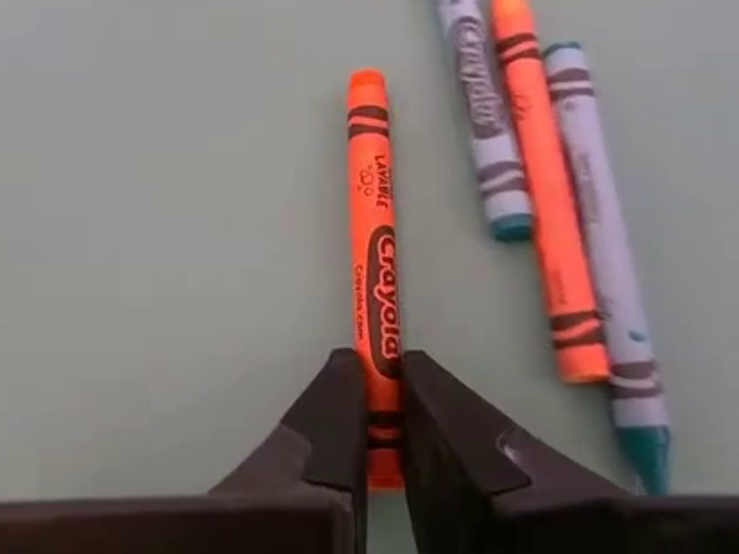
**Question:** Give me a length estimate for the orange-red crayon.
**Answer:** Measured end to end, the orange-red crayon is approximately 8.1 centimeters.

